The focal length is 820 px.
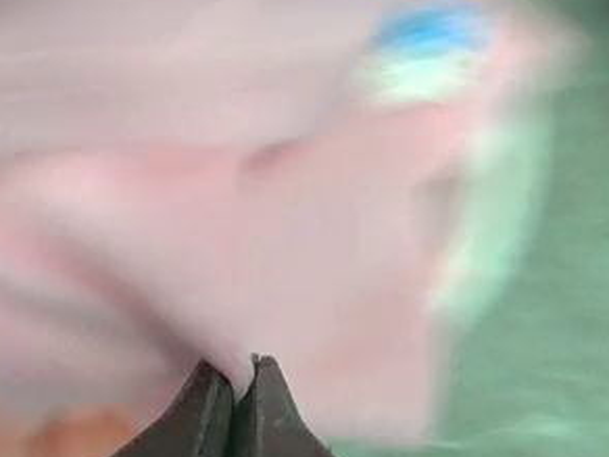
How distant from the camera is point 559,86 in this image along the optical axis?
1.188ft

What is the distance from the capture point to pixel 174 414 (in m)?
0.109

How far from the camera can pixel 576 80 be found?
36.5 centimetres

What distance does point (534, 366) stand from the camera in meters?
0.355

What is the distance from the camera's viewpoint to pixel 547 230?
14.11 inches

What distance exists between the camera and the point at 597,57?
370 mm

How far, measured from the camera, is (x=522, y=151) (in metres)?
0.354
